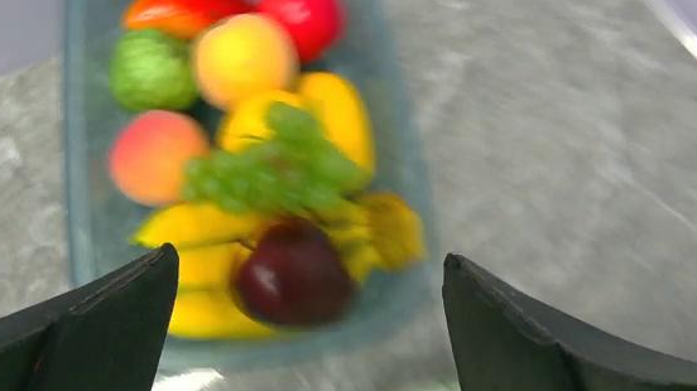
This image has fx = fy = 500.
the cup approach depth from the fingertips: not found
dark plum in frame: yes
the peach near (x=155, y=157) left/right from fingers: left by 120 millimeters
